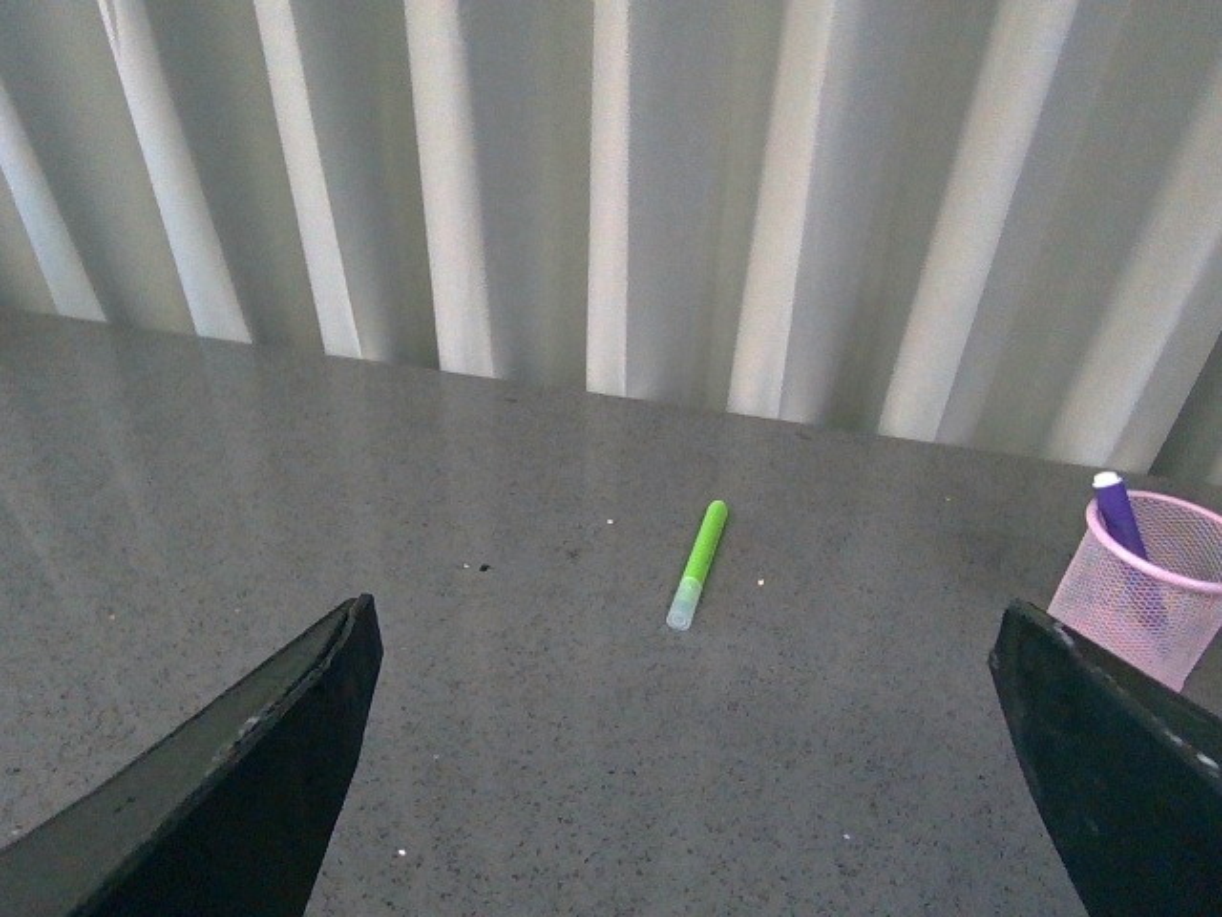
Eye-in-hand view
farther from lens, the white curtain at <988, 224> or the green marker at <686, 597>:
the white curtain
